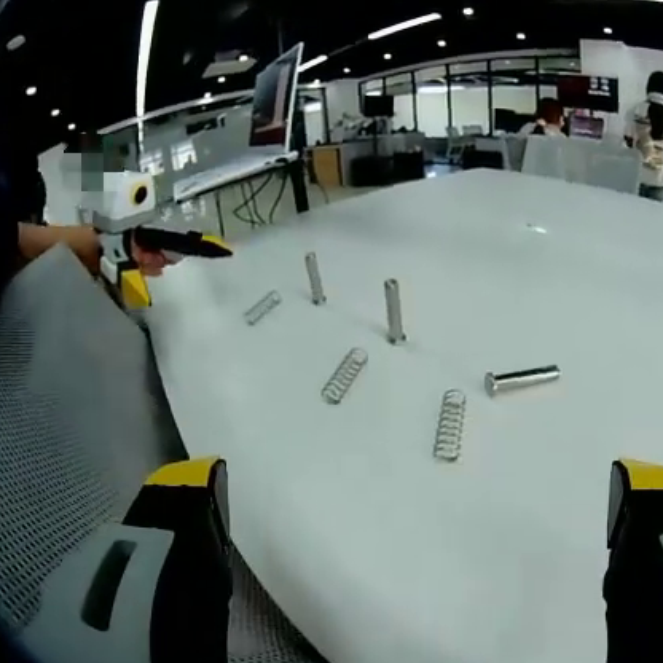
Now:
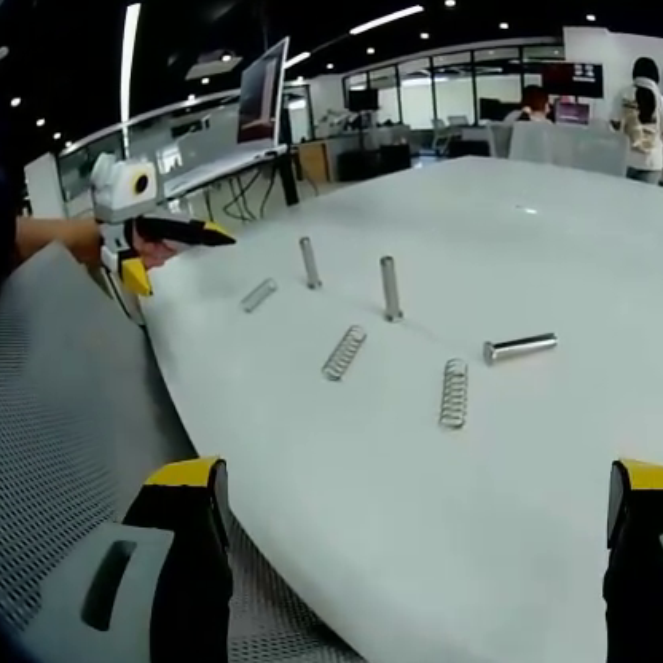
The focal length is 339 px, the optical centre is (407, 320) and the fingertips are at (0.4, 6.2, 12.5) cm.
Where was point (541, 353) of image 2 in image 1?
[543, 385]
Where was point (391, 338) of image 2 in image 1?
[393, 362]
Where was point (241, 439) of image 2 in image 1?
[239, 458]
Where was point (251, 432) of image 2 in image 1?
[248, 452]
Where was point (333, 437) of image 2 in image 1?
[330, 463]
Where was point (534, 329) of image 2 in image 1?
[538, 359]
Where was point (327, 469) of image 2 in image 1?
[322, 495]
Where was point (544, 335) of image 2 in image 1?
[547, 367]
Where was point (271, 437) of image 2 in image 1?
[269, 458]
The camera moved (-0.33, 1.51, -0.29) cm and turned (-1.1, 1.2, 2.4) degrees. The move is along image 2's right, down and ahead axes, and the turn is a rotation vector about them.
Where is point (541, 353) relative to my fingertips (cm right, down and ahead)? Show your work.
In image 1: (543, 385)
Lens distortion: too large to triangulate
Estimated depth ≈ 24.7 cm
Right of the camera ≈ 10.3 cm
Down from the camera ≈ 2.5 cm
From the fingertips = (right, down, depth) - fingertips = (10.3, 2.5, 24.7) - (0.4, 6.2, 12.5) = (9.9, -3.7, 12.2) cm
Between the fingers? no
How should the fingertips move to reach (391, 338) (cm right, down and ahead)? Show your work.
In image 1: (393, 362)
Lens distortion: small
With the camera's turn undone = (393, 362) rotated by (1.1, -1.2, -2.4) degrees = (388, 356)
Shift in y = 356 - 338 = 18 px
Pixels from centre = 356 - 320 = 36 px
Depth = (focal length · move down - pixels from centre · move ahead) / shift = (339 · 1.51 - 36 · (-0.29)) / 18 = (511.89 - (-10.44)) / 18 = 522.33 / 18 = 29.0 cm
Right of the camera = (x - centre x) · depth / focal length = (391 - 407) · 29.0 / 339 = -1.4 cm
Down from the camera = (y - centre y) · depth / focal length = (338 - 320) · 29.0 / 339 = 1.5 cm
From the fingertips = (right, down, depth) - fingertips = (-1.4, 1.5, 29.0) - (0.4, 6.2, 12.5) = (-1.8, -4.7, 16.5) cm
Between the fingers? no
